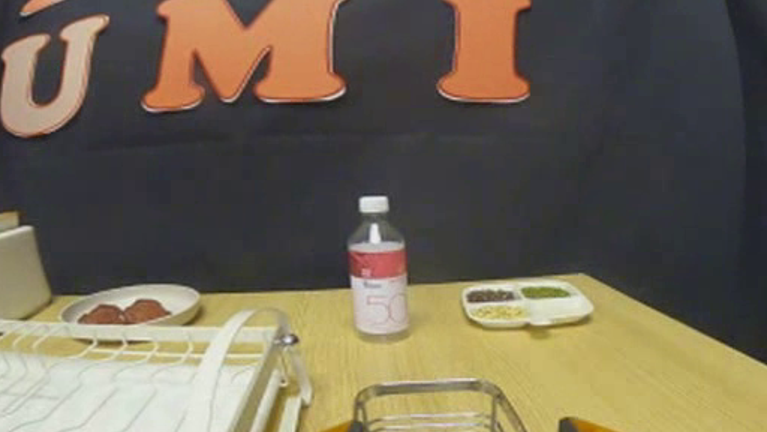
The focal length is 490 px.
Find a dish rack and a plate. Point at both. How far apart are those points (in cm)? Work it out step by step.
Dish rack: at (92, 414), depth ≈ 32.3 cm
Plate: at (531, 309), depth ≈ 60.3 cm
Difference in the image plane ≈ 42.1 cm
Depth difference = 60.3 - 32.3 = 28.0 cm
Total distance = sqrt(difference in the image plane^2 + depth difference^2) = sqrt(42.1^2 + 28.0^2) = 50.6 cm
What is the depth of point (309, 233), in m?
0.766
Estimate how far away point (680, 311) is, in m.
0.898
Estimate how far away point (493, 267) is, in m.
0.832
